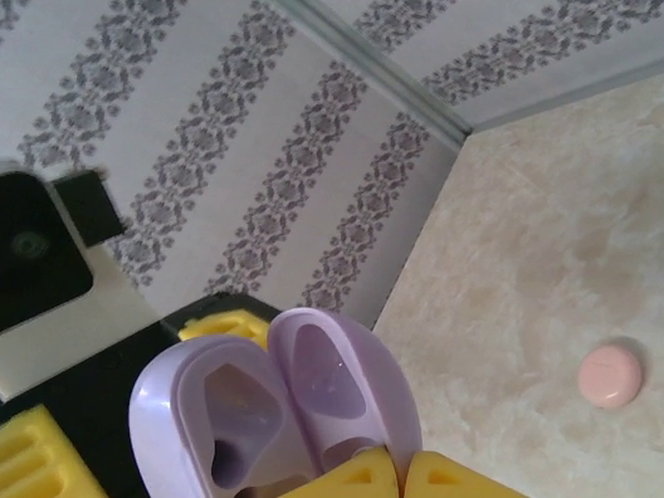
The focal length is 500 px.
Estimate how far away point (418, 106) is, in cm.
82.1
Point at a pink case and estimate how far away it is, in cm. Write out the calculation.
Location: (611, 374)
Opposite edges: (610, 343), (610, 408)
Span in pixels = 408 - 343 = 65 px
Actual span ~ 4.8 cm
Distance from the camera = focal length * actual span / span in pixels = 500 * 4.8 / 65 = 36.9 cm
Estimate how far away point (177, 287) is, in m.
0.69
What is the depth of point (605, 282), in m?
0.43
